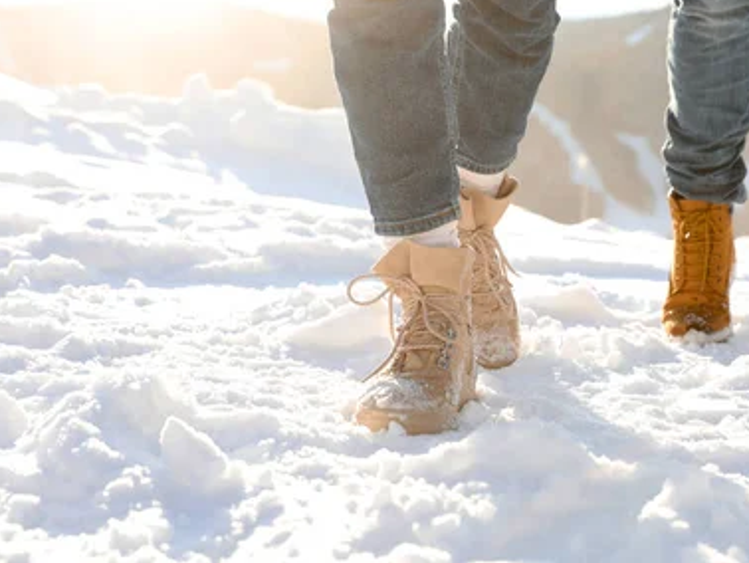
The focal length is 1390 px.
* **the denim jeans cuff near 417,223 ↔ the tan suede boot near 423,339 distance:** 0.13 meters
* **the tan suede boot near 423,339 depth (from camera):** 1.52 meters
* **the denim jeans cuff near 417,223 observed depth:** 1.50 meters
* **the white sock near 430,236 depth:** 1.52 meters
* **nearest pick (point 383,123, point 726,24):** point 383,123
